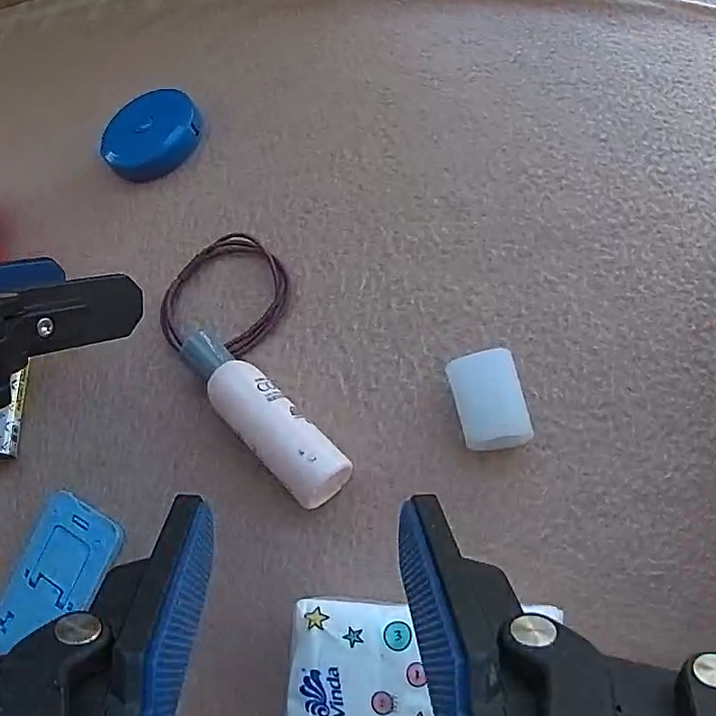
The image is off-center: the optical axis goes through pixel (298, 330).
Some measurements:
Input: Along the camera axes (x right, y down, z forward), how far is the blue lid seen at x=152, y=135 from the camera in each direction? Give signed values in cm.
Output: [-6.9, -10.0, 26.4]
